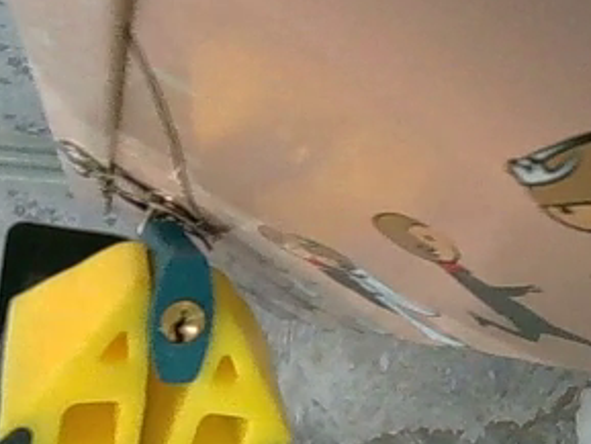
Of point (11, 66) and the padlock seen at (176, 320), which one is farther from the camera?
point (11, 66)

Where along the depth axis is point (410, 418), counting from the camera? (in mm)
374

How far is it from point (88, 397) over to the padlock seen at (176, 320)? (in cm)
2

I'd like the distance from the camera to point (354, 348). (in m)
0.46

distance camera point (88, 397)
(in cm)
14

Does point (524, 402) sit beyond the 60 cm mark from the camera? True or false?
False

